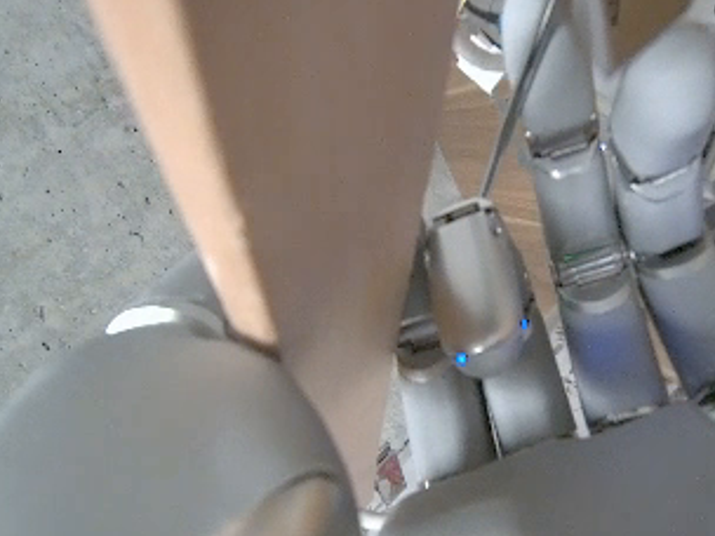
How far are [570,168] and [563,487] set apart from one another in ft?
0.190

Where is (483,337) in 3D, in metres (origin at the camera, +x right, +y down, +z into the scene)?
(0.022, 0.011, 0.088)

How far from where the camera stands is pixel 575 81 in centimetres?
9.2

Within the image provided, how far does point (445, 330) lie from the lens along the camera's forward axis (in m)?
0.091

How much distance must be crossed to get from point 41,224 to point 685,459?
0.765 metres

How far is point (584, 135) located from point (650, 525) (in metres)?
0.067

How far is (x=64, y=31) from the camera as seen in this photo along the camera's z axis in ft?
2.266

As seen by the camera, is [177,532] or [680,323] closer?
[177,532]

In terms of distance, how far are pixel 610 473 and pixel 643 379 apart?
0.034 m

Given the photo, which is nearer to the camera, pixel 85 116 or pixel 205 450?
pixel 205 450

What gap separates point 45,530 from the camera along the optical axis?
45mm

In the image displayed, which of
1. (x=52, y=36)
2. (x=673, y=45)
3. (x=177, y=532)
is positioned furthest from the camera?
(x=52, y=36)

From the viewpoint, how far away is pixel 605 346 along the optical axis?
0.311 ft

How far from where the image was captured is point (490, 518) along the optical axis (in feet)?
0.226

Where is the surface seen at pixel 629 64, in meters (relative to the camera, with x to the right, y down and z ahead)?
(0.040, -0.028, 0.073)

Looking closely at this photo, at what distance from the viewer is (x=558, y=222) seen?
0.102m

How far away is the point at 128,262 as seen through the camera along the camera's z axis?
2.421 ft

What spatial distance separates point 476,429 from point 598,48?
0.065 metres

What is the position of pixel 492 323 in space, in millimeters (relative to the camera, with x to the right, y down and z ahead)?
(24, 9, 88)

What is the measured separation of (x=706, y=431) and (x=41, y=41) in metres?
0.773

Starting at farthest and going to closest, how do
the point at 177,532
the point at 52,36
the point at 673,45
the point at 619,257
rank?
the point at 52,36
the point at 619,257
the point at 673,45
the point at 177,532

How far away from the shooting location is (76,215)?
717 millimetres
